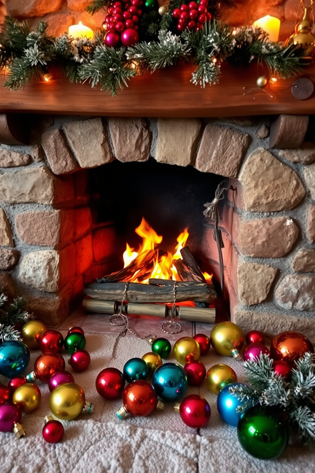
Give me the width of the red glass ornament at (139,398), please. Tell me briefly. Something like 7.0 cm.
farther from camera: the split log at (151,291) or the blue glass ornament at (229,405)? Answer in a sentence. It would be the split log.
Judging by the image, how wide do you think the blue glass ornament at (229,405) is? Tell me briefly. Looks like 7.6 cm.
